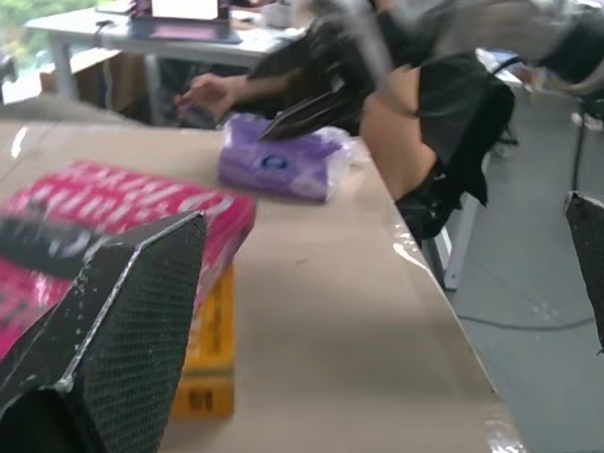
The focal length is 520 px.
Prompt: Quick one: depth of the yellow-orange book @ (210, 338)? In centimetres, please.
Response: 30.3cm

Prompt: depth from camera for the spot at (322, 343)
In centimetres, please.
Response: 34.5cm

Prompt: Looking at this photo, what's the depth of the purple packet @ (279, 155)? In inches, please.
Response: 20.7in

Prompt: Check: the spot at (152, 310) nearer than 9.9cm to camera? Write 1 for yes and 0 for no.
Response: 1

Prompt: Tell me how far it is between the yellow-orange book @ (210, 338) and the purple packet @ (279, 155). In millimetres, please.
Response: 264mm

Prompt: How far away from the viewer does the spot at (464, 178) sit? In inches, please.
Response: 37.0in

